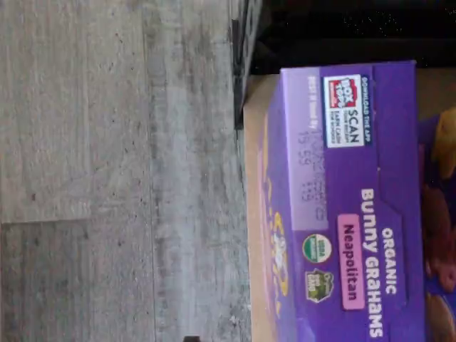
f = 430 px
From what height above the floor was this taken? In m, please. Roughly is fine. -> 0.42
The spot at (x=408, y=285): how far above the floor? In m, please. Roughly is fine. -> 0.28
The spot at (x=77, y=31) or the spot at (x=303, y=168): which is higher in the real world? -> spot at (x=303, y=168)
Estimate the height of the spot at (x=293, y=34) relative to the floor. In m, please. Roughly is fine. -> 0.14
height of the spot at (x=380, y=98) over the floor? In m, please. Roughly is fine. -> 0.28
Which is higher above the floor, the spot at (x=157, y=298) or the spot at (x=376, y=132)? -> spot at (x=376, y=132)
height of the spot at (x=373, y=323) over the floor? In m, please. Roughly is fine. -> 0.28
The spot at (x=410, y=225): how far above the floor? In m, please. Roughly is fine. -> 0.28
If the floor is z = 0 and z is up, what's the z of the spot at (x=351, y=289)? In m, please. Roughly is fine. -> 0.28
